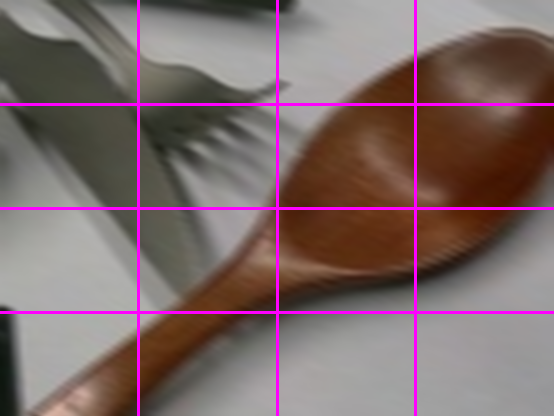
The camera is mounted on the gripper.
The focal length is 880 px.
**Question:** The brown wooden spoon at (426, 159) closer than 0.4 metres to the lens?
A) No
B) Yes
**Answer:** B

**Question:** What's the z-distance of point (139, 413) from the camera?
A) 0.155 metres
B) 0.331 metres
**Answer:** A

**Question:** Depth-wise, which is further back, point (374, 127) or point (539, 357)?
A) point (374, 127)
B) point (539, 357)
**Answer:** A

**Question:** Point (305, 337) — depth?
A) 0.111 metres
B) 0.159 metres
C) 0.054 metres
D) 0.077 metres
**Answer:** B

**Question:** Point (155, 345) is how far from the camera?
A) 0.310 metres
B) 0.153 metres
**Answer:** B

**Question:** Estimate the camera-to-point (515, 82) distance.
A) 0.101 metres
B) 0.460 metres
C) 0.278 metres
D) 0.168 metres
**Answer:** D

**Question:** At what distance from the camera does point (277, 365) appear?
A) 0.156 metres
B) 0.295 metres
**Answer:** A

